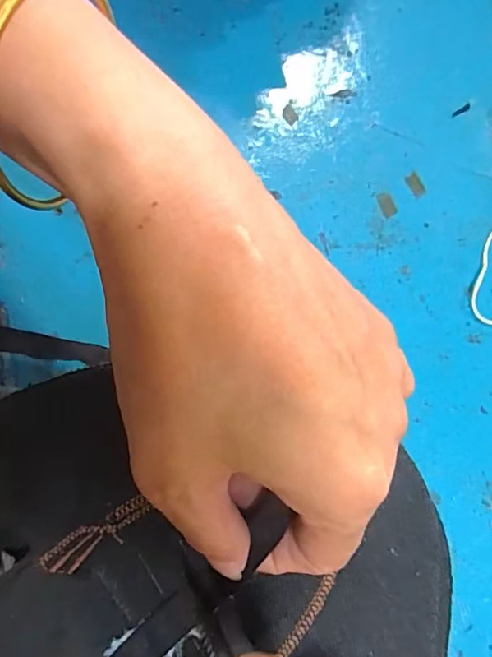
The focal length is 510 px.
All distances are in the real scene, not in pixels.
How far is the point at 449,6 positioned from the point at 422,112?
0.257ft

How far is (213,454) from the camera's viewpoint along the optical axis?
0.393 feet

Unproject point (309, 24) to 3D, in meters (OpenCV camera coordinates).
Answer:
(0.039, -0.181, 0.330)

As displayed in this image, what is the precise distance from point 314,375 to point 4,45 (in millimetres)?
105

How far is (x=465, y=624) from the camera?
229 mm

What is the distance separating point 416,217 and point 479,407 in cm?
10.9

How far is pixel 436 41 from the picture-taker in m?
0.327

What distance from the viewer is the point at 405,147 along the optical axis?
306 mm

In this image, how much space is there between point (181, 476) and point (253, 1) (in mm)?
318

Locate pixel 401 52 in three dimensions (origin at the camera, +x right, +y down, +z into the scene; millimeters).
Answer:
(94, -162, 325)

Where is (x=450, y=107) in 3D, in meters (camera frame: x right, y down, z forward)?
(0.120, -0.125, 0.313)

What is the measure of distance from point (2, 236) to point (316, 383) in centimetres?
23.6

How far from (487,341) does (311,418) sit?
191mm

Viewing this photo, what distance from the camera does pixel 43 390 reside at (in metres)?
0.188

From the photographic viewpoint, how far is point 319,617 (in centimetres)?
16.8

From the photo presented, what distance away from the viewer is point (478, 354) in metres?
0.268

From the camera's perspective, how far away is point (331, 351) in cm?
12.1

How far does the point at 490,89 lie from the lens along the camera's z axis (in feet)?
1.045
